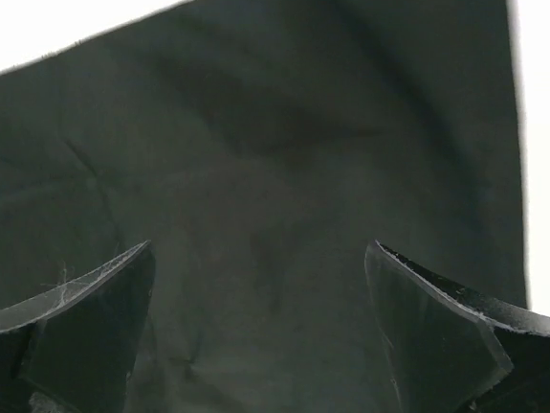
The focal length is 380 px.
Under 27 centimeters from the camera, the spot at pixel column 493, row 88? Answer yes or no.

yes

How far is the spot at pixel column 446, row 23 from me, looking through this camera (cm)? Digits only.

19.4

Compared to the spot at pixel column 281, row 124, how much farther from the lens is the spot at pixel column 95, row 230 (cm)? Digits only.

5.0

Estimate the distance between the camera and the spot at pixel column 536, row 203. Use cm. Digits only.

21.5

